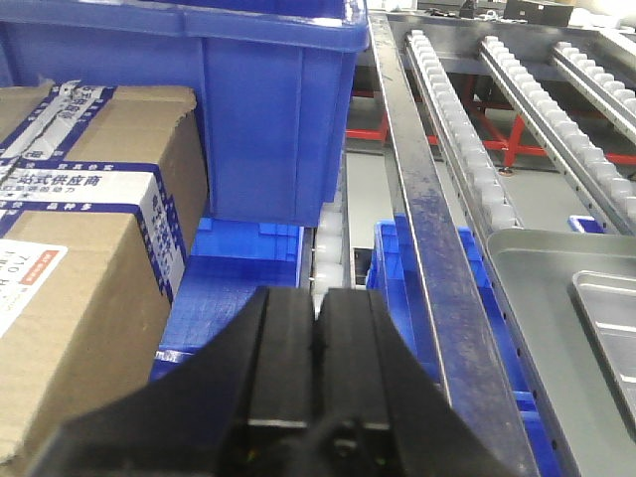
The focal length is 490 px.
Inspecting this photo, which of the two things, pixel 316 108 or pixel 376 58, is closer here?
pixel 316 108

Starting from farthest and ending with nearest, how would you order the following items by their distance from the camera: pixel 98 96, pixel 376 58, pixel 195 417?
pixel 376 58, pixel 98 96, pixel 195 417

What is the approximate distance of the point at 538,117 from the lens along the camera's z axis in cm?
69.5

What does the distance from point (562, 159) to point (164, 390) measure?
0.655 m

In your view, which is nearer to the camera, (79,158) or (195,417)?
(195,417)

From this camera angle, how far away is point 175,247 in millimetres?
320

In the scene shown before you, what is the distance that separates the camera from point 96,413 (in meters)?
0.067

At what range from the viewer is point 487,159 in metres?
0.553

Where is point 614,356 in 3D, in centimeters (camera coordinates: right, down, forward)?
(20.3, 9.2, 32.6)

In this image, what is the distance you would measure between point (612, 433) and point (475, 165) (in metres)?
0.300

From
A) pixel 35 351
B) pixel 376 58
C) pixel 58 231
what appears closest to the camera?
pixel 35 351

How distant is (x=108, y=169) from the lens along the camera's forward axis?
0.275 m

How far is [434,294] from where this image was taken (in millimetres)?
341

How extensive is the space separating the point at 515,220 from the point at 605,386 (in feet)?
0.575

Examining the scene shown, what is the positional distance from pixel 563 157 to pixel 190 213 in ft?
1.620

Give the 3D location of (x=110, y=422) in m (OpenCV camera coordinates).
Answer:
(-0.026, 0.027, 0.064)

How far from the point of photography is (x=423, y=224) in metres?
0.397

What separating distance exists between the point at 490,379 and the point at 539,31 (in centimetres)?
86.4

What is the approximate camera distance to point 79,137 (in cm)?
29.7

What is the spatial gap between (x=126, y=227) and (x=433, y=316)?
0.202m

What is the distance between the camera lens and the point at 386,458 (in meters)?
0.072

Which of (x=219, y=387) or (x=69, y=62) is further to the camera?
(x=69, y=62)

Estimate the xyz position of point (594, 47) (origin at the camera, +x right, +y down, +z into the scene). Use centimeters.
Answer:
(54.4, -32.1, 93.2)
